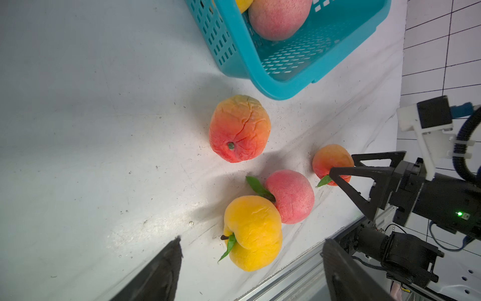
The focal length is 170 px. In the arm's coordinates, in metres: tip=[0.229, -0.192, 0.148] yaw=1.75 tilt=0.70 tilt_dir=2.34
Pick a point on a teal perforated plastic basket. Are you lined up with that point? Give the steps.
Teal perforated plastic basket: pixel (288, 64)
Spot straight below the gripper: (183, 186)
Gap right in the picture ~ 0.091 m
Gap up in the picture ~ 0.126 m
Picture right, in the arm's axes = (cos(yaw), sin(yaw)) = (cos(1.75), sin(1.75)) = (-0.178, 0.984)
Picture up, in the arm's axes = (-sin(yaw), cos(yaw)) = (-0.984, -0.178)
Move = gap right * picture right + gap up * picture up = 0.091 * (-0.178, 0.984) + 0.126 * (-0.984, -0.178) = (-0.140, 0.067) m
Goal = tip + move = (0.229, -0.192) + (-0.140, 0.067) = (0.089, -0.125) m
Length of the move = sqrt((-0.140)**2 + 0.067**2) = 0.155 m
Lined up (within 0.02 m)? 0.155 >= 0.02, so no
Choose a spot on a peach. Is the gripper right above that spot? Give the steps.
Peach: pixel (239, 130)
Spot straight below the gripper: (183, 186)
Gap right in the picture ~ 0.039 m
Gap up in the picture ~ 0.062 m
Picture right, in the arm's axes = (cos(yaw), sin(yaw)) = (cos(1.75), sin(1.75)) = (-0.178, 0.984)
Picture up, in the arm's axes = (-sin(yaw), cos(yaw)) = (-0.984, -0.178)
Move = gap right * picture right + gap up * picture up = 0.039 * (-0.178, 0.984) + 0.062 * (-0.984, -0.178) = (-0.068, 0.027) m
Goal = tip + move = (0.229, -0.192) + (-0.068, 0.027) = (0.161, -0.165) m
Length of the move = sqrt((-0.068)**2 + 0.027**2) = 0.073 m
Lined up (within 0.02 m)? 0.073 >= 0.02, so no
